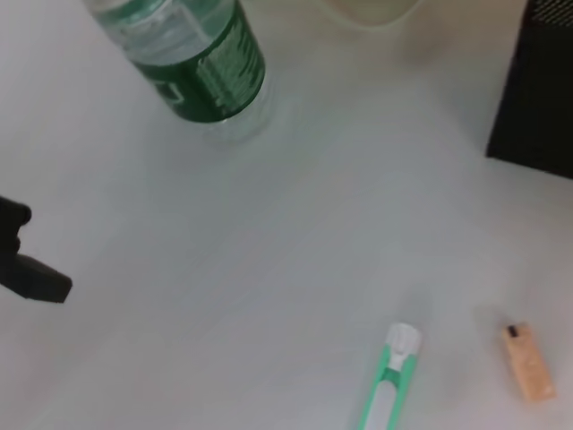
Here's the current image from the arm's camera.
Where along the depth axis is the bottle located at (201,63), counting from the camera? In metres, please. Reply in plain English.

I'd say 0.243 metres.

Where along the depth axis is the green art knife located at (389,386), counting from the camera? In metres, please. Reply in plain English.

I'd say 0.240 metres.

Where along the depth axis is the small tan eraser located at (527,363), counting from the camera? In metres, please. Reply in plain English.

I'd say 0.225 metres.

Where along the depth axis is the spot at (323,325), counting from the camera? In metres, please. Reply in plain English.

I'd say 0.267 metres.

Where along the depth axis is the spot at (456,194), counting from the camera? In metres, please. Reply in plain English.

I'd say 0.276 metres.

